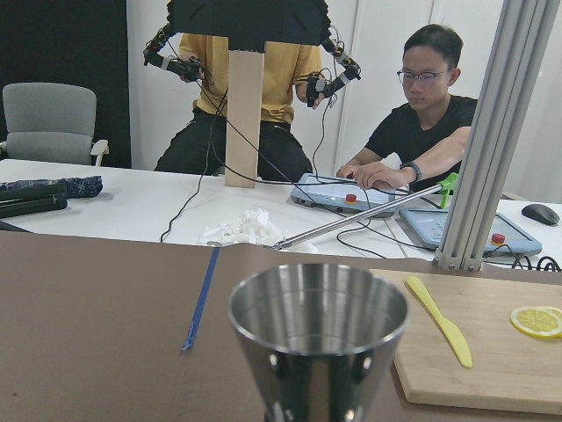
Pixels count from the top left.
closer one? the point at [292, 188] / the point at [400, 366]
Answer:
the point at [400, 366]
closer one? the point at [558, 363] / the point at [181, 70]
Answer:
the point at [558, 363]
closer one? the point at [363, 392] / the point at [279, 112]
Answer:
the point at [363, 392]
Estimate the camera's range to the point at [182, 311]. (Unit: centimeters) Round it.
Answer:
51 centimetres
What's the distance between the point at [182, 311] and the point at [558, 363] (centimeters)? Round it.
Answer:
44 centimetres
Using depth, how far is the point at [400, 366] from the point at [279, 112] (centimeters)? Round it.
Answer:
137 centimetres
